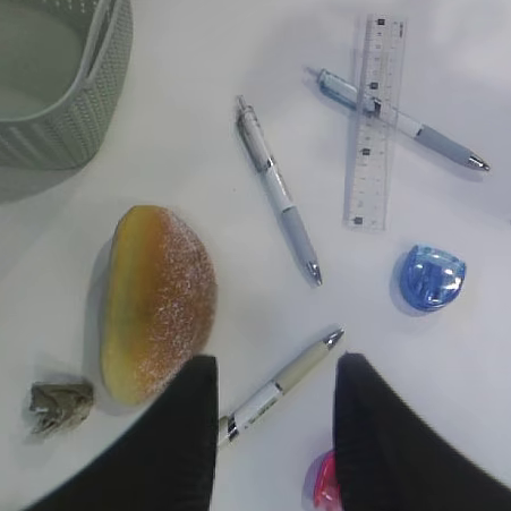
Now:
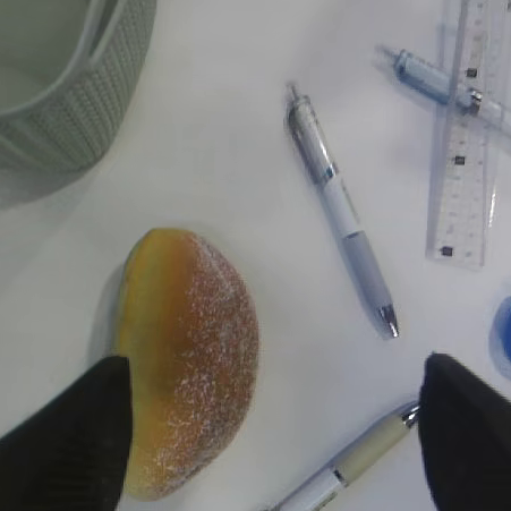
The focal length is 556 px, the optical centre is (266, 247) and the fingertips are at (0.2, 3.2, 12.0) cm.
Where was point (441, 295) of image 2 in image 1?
[354, 253]
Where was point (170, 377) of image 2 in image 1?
[151, 306]
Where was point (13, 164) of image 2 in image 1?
[27, 163]
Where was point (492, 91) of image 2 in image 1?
[389, 99]
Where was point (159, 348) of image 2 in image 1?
[141, 285]
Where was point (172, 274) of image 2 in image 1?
[150, 234]
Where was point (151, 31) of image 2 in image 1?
[128, 58]
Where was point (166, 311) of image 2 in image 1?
[146, 260]
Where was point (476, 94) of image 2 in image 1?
[377, 101]
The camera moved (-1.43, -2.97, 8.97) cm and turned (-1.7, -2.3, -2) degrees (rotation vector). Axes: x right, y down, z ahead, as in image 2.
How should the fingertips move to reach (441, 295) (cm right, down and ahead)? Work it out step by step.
Same point in image 1: (354, 253)
Lens distortion: small
Corrected for the turn = (354, 253) rotated by (1.7, 2.3, 2) degrees = (377, 240)
Shift in x = 377 - 441 = -64 px
Pixels from centre = 377 - 266 = 111 px
Depth = (focal length * move right - pixels from centre * move ahead) / shift = (556 * (-1.43) - 111 * 8.97) / (-64) = (-795.08 - 995.67) / (-64) = -1790.75 / (-64) = 28.0 cm
Right of the camera = (x - centre x) * depth / focal length = (441 - 266) * 28.0 / 556 = 8.8 cm
Down from the camera = (y - centre y) * depth / focal length = (295 - 247) * 28.0 / 556 = 2.4 cm
Offset = (right, down, depth) - fingertips = (8.8, 2.4, 28.0) - (0.2, 3.2, 12.0) = (8.6, -0.8, 16.0) cm
Between the fingers? no
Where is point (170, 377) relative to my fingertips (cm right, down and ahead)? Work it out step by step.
Same point in image 1: (151, 306)
Lens distortion: small
Corrected for the turn = (151, 306) rotated by (1.7, 2.3, 2) degrees = (173, 285)
Shift in y = 285 - 377 = -92 px
Pixels from centre = 285 - 247 = 38 px
Depth = (focal length * move down - pixels from centre * move ahead) / shift = (556 * (-2.97) - 38 * 8.97) / (-92) = (-1651.32 - 340.86) / (-92) = -1992.18 / (-92) = 21.7 cm
Right of the camera = (x - centre x) * depth / focal length = (170 - 266) * 21.7 / 556 = -3.7 cm
Down from the camera = (y - centre y) * depth / focal length = (377 - 247) * 21.7 / 556 = 5.1 cm
Offset = (right, down, depth) - fingertips = (-3.7, 5.1, 21.7) - (0.2, 3.2, 12.0) = (-3.9, 1.9, 9.7) cm
Between the fingers? no
